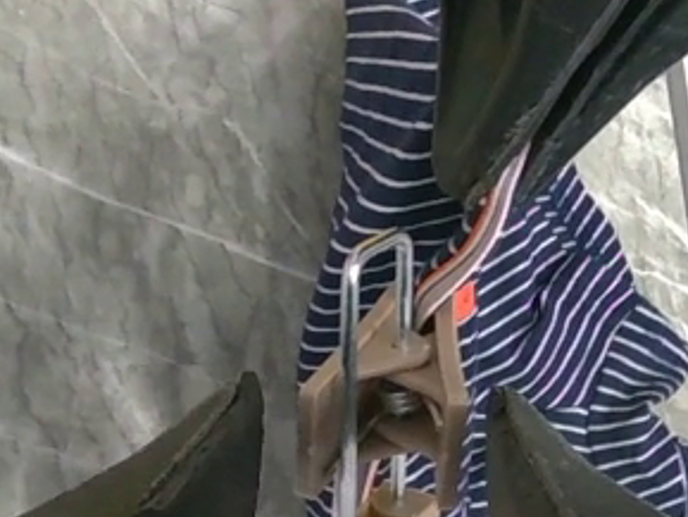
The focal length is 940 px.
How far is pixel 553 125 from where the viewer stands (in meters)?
0.140

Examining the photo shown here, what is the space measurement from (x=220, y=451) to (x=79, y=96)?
19.4 cm

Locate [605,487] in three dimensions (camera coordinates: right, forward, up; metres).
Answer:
(0.028, 0.098, -0.025)

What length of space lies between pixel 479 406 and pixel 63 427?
0.436 ft

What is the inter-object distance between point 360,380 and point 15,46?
0.182 meters

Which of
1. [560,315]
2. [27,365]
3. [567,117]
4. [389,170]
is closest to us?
[567,117]

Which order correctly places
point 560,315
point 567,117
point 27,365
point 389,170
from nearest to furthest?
point 567,117 → point 27,365 → point 389,170 → point 560,315

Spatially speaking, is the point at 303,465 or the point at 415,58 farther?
the point at 415,58

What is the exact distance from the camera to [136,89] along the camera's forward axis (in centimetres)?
29.3

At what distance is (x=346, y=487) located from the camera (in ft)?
0.498

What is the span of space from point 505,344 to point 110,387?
132 mm

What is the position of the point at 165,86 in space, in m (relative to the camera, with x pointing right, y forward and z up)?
(-0.055, 0.297, 0.053)

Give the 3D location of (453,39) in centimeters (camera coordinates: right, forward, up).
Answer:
(1.8, 15.3, 3.6)

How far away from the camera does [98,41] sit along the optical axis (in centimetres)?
29.2

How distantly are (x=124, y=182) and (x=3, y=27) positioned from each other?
56 millimetres

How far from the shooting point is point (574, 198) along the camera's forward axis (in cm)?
34.9

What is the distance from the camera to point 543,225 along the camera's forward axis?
0.339 metres

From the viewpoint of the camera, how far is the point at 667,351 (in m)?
0.334

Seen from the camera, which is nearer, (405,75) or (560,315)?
(405,75)

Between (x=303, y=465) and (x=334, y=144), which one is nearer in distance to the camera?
(x=303, y=465)

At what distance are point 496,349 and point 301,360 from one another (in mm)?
71

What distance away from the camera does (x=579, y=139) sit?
0.143 meters

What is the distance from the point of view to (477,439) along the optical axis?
0.307 meters
